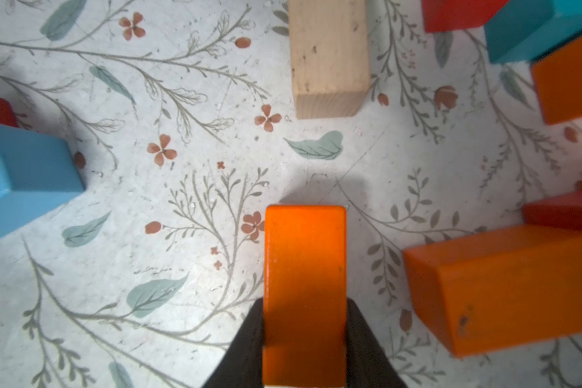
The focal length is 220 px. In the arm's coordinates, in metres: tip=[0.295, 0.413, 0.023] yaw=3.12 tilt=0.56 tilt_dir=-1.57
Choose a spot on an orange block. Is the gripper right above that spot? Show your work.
Orange block: pixel (305, 266)
Spot straight below the gripper: (308, 313)
Gap right in the picture ≈ -0.001 m
Gap up in the picture ≈ 0.022 m
Picture right, in the arm's axes = (cos(yaw), sin(yaw)) = (cos(3.12), sin(3.12)) = (-1.000, 0.022)
Picture up, in the arm's axes = (-sin(yaw), cos(yaw)) = (-0.022, -1.000)
Move = gap right · picture right + gap up · picture up = -0.001 · (-1.000, 0.022) + 0.022 · (-0.022, -1.000) = (0.001, -0.022) m
New position = tip + move = (0.295, 0.413) + (0.001, -0.022) = (0.296, 0.391) m
Length of the move = √(0.001² + (-0.022)²) = 0.022 m
Lined up (within 0.02 m)? 0.022 ≥ 0.02, so no
